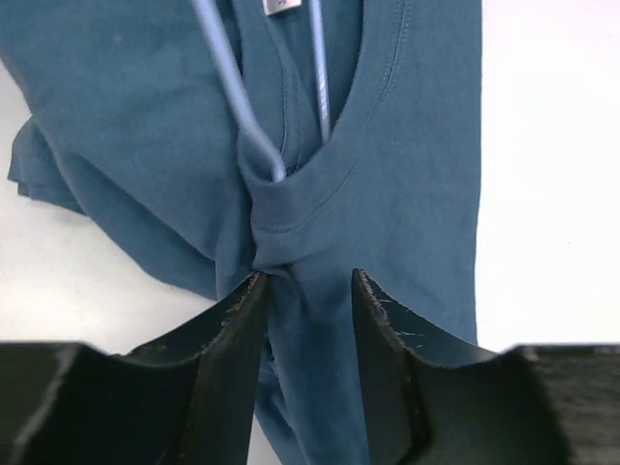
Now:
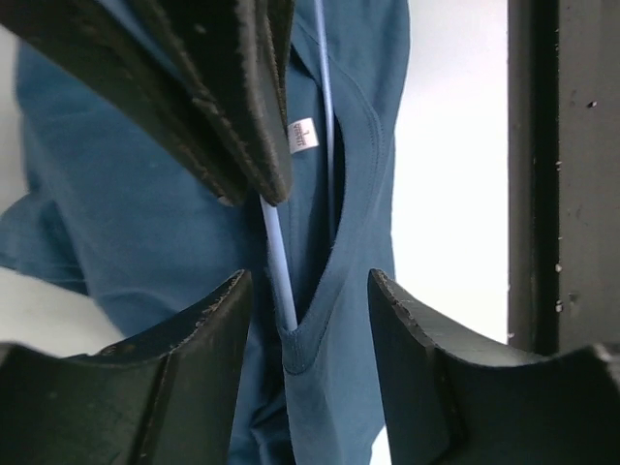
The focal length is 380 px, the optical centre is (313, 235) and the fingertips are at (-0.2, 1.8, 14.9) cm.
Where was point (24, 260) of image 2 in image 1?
[33, 183]
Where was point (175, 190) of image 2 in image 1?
[147, 69]
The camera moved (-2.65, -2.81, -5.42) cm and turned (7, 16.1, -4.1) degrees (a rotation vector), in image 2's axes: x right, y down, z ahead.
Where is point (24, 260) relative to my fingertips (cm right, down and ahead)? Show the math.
In image 1: (33, 183)
Lens distortion: small
With the camera's turn undone = (33, 183) rotated by (-7, -16.1, 4.1) degrees = (-170, 191)
Shift in x = -170 - 24 = -194 px
Pixels from centre = -170 - 313 = -483 px
Depth = (focal length * move right - pixels from centre * move ahead) / shift = (380 * (-2.65) - (-483) * (-5.42)) / (-194) = (-1007 - 2617.86) / (-194) = -3624.86 / (-194) = 18.7 cm
Right of the camera ≈ -14.4 cm
Down from the camera ≈ 1.2 cm
From the fingertips = (right, down, depth) - fingertips = (-14.4, 1.2, 18.7) - (-0.2, 1.8, 14.9) = (-14.2, -0.6, 3.8) cm
Between the fingers? no
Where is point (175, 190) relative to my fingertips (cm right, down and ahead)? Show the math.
In image 1: (147, 69)
Lens distortion: small
With the camera's turn undone = (147, 69) rotated by (-7, -16.1, 4.1) degrees = (25, 81)
Shift in x = 25 - 175 = -150 px
Pixels from centre = 25 - 313 = -288 px
Depth = (focal length * move right - pixels from centre * move ahead) / shift = (380 * (-2.65) - (-288) * (-5.42)) / (-150) = (-1007 - 1560.96) / (-150) = -2567.96 / (-150) = 17.1 cm
Right of the camera = (x - centre x) * depth / focal length = (175 - 313) * 17.1 / 380 = -6.2 cm
Down from the camera = (y - centre y) * depth / focal length = (190 - 235) * 17.1 / 380 = -2.0 cm
From the fingertips = (right, down, depth) - fingertips = (-6.2, -2.0, 17.1) - (-0.2, 1.8, 14.9) = (-6.0, -3.8, 2.2) cm
Between the fingers? no
